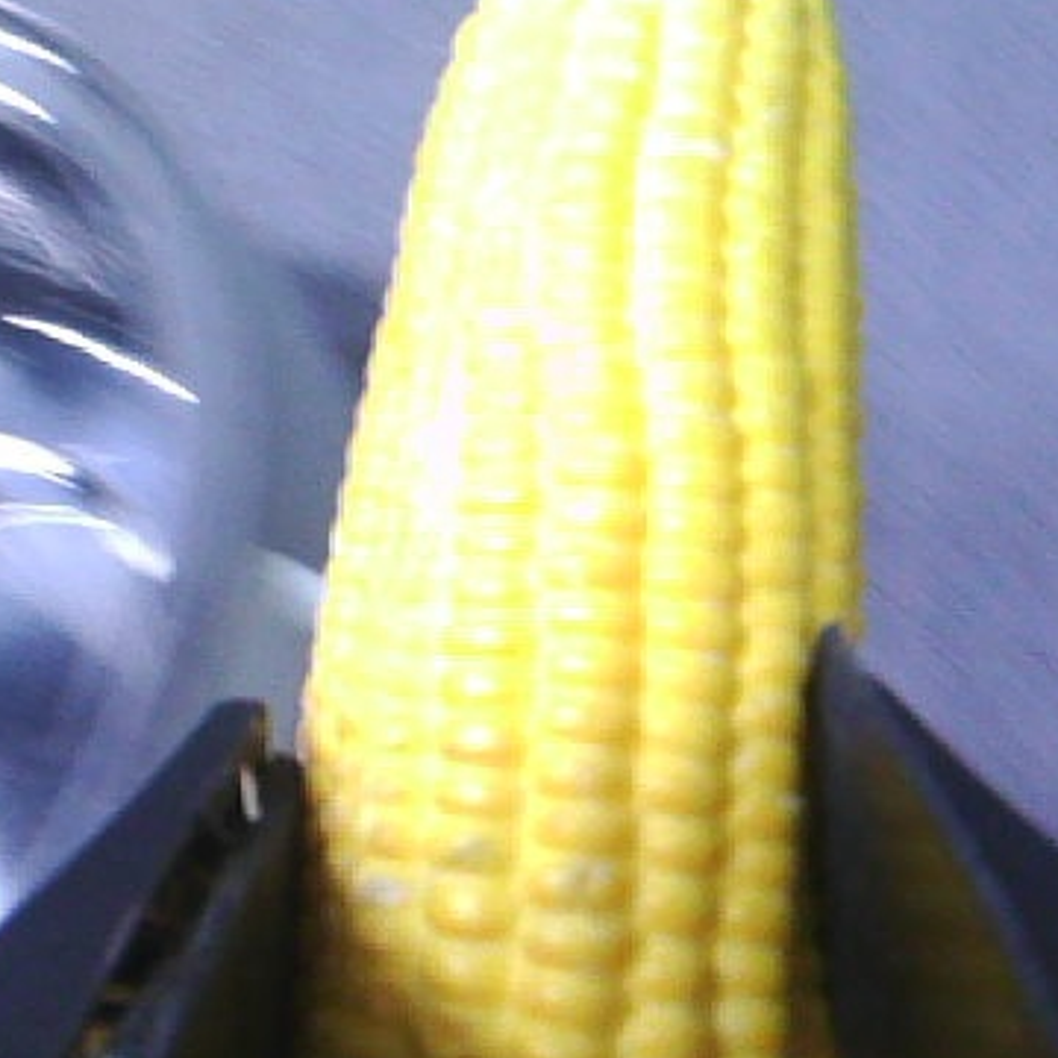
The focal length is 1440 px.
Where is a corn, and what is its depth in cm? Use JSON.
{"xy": [598, 553], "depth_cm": 9.7}
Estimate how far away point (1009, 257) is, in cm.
37.3
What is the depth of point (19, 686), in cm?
30.4
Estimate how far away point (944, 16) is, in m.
0.42
